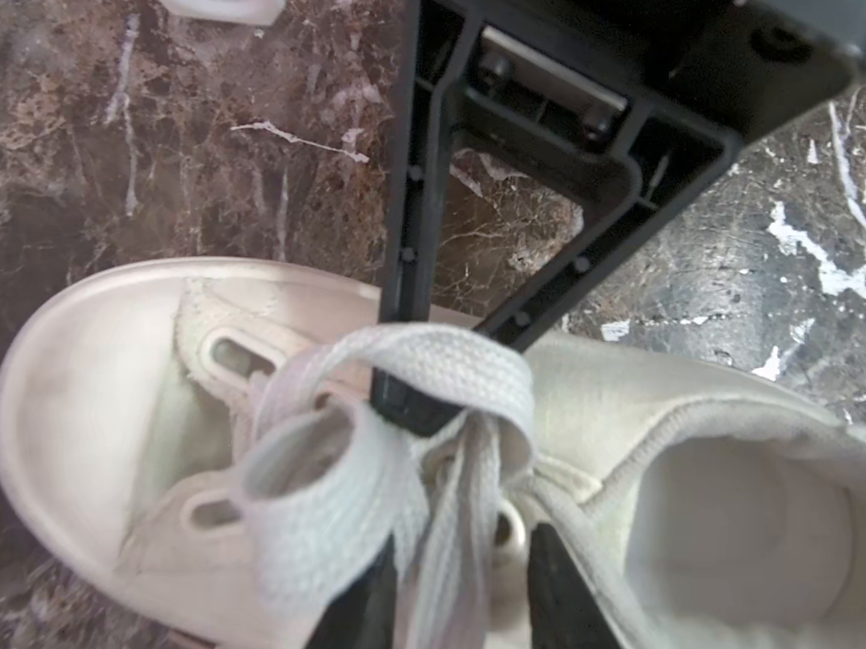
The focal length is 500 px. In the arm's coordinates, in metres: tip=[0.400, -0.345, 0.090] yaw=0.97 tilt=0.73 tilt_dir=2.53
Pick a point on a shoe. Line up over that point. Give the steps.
Shoe: pixel (143, 423)
Where the gripper would land: (454, 554)
Error right in the picture ≈ -0.078 m
Error up in the picture ≈ 0.022 m
Picture right, in the arm's axes = (cos(yaw), sin(yaw)) = (cos(0.97), sin(0.97)) = (0.565, 0.825)
Picture up, in the arm's axes = (-sin(yaw), cos(yaw)) = (-0.825, 0.565)
Move = error right * picture right + error up * picture up = -0.078 * (0.565, 0.825) + 0.022 * (-0.825, 0.565) = (-0.062, -0.052) m
Target = tip + move = (0.400, -0.345) + (-0.062, -0.052) = (0.338, -0.397) m
Distance to move = sqrt((-0.062)^2 + (-0.052)^2) = 0.081 m
Lined up before the move (within 0.02 m)? 0.081 >= 0.02, so no
